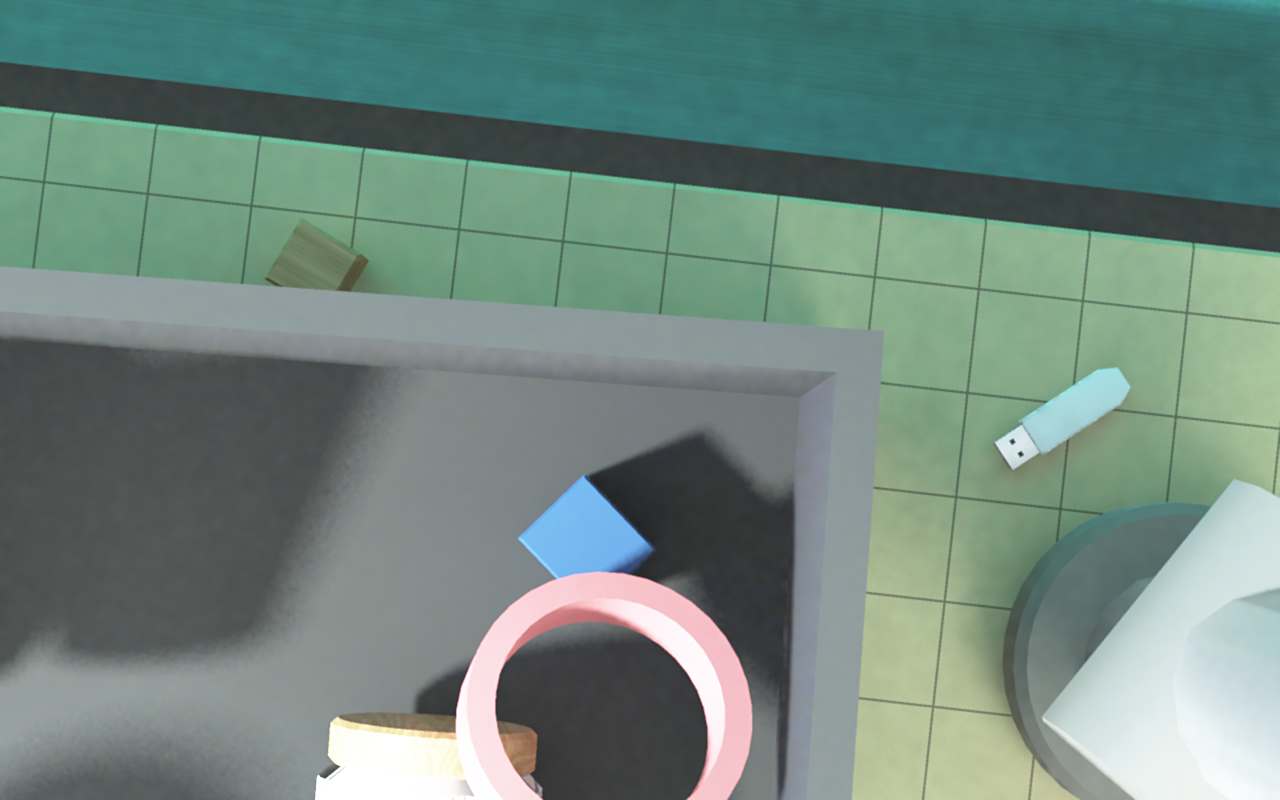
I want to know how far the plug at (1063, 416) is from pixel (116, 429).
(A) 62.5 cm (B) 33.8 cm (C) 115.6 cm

(B) 33.8 cm

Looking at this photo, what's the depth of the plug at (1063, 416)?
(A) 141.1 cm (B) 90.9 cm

(B) 90.9 cm

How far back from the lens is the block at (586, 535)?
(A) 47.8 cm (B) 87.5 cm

(B) 87.5 cm

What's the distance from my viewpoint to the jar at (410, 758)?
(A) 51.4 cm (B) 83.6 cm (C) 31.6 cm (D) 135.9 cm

(B) 83.6 cm

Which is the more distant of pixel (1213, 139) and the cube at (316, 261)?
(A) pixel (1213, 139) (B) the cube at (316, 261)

(A) pixel (1213, 139)

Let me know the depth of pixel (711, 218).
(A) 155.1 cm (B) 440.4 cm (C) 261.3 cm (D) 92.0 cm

(D) 92.0 cm

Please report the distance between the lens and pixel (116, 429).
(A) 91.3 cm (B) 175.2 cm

(A) 91.3 cm

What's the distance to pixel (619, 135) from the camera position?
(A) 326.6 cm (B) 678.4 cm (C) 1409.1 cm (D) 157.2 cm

(D) 157.2 cm

